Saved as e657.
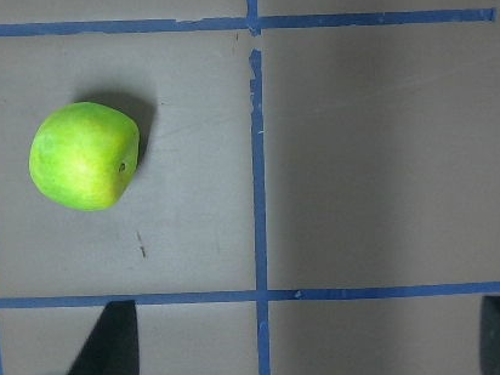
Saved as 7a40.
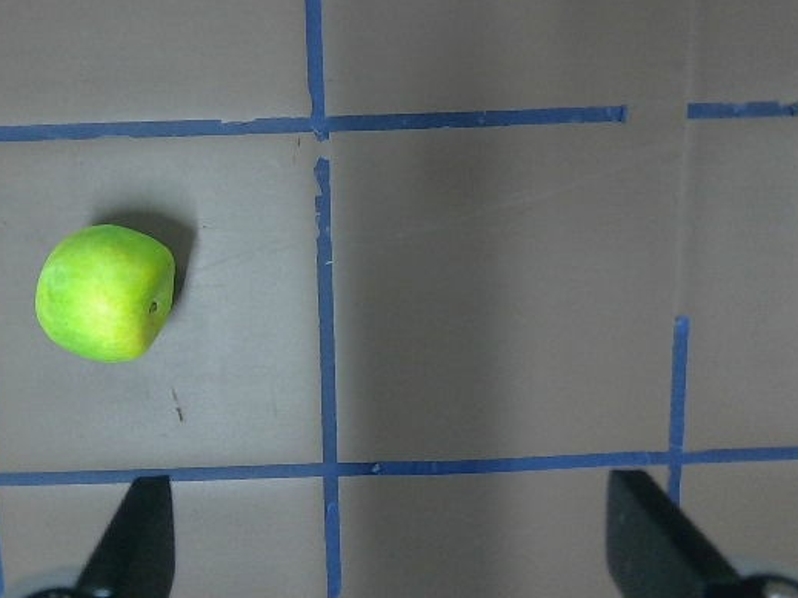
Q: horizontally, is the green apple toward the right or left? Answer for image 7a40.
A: left
